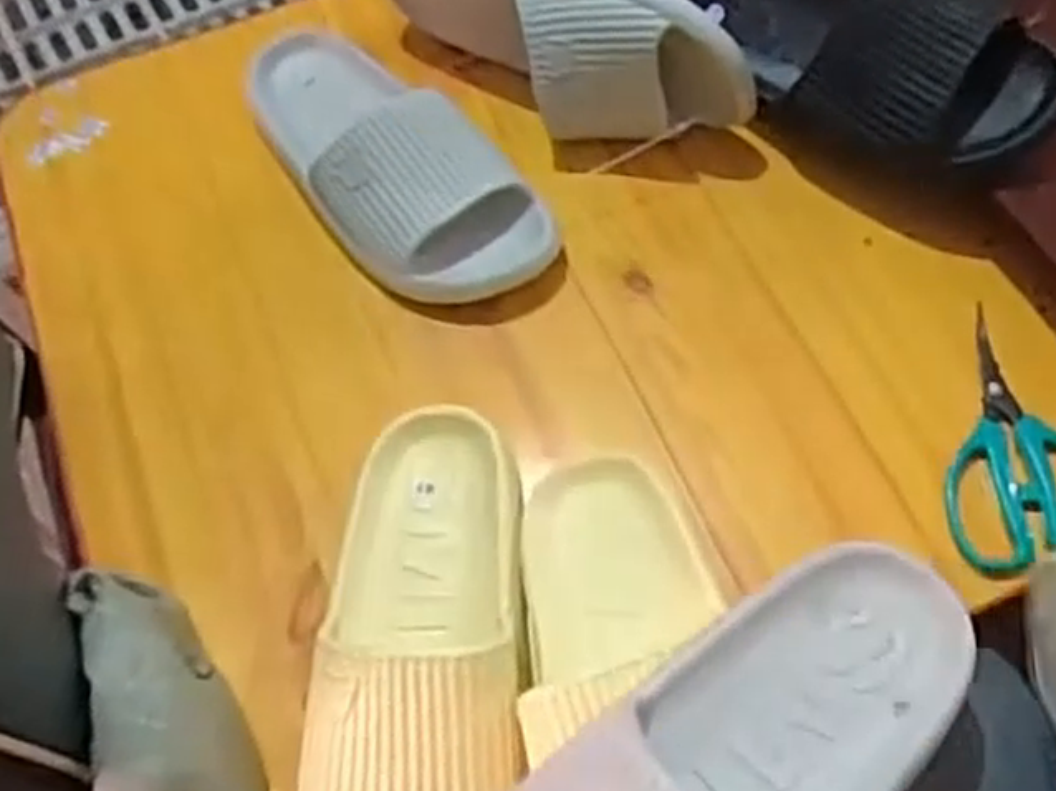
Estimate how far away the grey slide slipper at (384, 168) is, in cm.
73.1
